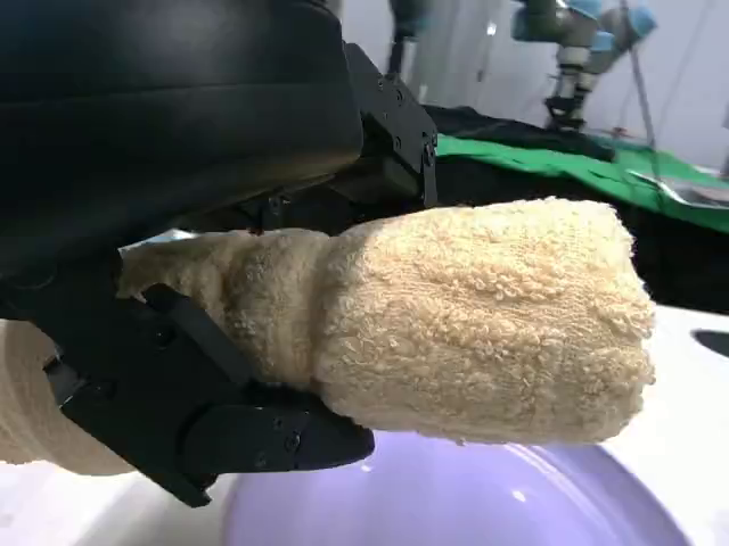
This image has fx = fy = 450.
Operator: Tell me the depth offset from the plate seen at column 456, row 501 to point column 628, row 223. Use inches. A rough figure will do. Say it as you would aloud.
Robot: Nineteen inches.
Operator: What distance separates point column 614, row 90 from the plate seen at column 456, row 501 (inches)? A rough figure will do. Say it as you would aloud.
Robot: Sixty-seven inches.
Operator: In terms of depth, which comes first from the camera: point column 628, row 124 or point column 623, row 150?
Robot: Point column 623, row 150.
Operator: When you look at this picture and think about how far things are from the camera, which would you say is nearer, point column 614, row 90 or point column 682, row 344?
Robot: Point column 682, row 344.
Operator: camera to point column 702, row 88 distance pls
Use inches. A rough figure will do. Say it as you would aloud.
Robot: Fifty-seven inches.
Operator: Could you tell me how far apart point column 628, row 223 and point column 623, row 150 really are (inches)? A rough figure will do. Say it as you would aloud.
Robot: Twenty-four inches.
